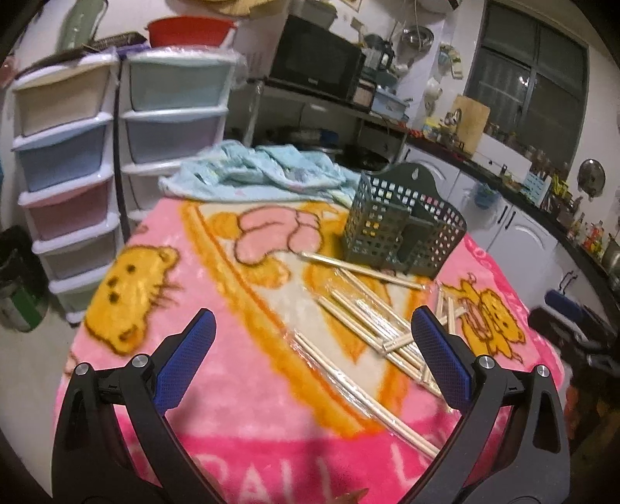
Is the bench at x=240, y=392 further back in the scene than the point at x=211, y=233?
nope

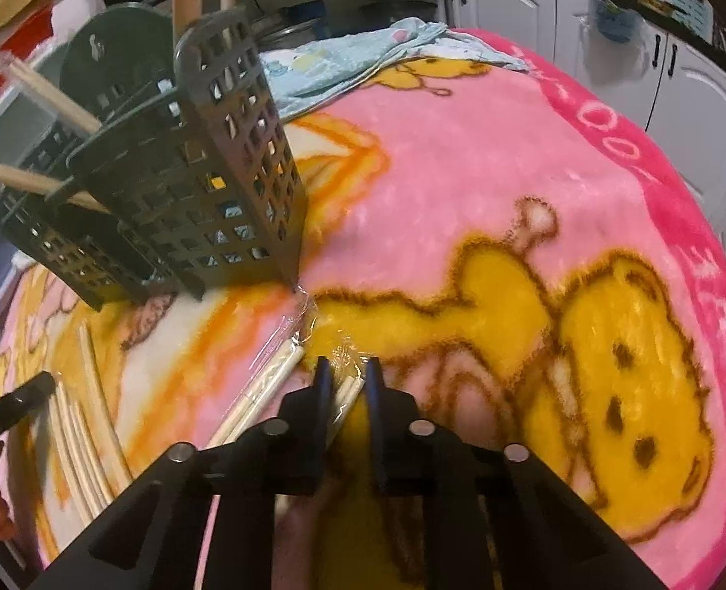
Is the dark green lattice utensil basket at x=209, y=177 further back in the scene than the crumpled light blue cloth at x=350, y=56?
nope

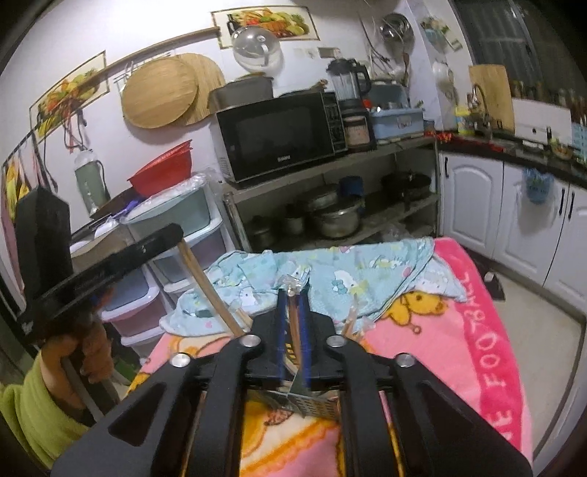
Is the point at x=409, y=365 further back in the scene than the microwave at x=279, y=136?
nope

